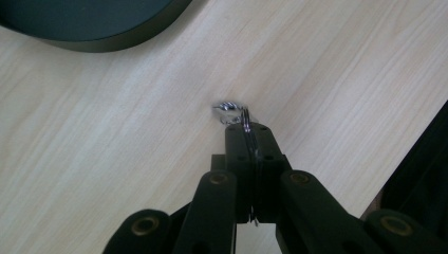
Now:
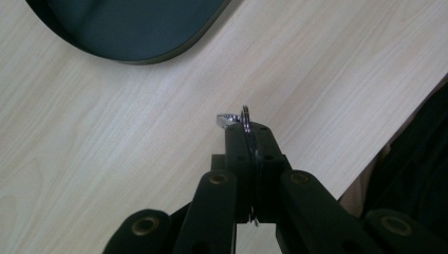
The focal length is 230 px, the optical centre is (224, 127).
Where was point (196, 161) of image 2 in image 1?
[179, 178]
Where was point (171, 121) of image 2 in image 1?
[144, 126]
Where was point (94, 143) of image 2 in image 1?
[37, 161]
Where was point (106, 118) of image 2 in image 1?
[52, 125]
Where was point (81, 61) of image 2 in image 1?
[12, 48]
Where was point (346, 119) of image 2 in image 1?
[365, 115]
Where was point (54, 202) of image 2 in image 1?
out of view
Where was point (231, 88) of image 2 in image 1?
[222, 80]
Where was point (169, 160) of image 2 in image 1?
[143, 179]
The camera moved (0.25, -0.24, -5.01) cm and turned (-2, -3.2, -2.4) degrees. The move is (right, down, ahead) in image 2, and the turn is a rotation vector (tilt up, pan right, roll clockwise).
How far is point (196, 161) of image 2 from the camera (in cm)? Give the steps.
Match in image 1: (179, 178)
Lens distortion: small
Corrected for the turn = (179, 178) rotated by (2, 3.2, 2.4) degrees = (191, 168)
Parallax in y = 168 - 161 = 7 px, too small to triangulate
Depth by eye ≈ 21.7 cm
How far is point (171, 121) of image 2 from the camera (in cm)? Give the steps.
Match in image 1: (144, 126)
Lens distortion: small
Corrected for the turn = (144, 126) rotated by (2, 3.2, 2.4) degrees = (158, 115)
Parallax in x = 158 - 171 = -13 px
Pixels from centre = 158 - 224 = -66 px
Depth = (focal length × move right - pixels from centre × move ahead) / parallax = (230 × 0.25 - (-66) × (-5.01)) / (-13) = (57.5 - 330.66) / (-13) = -273.16 / (-13) = 21.0 cm
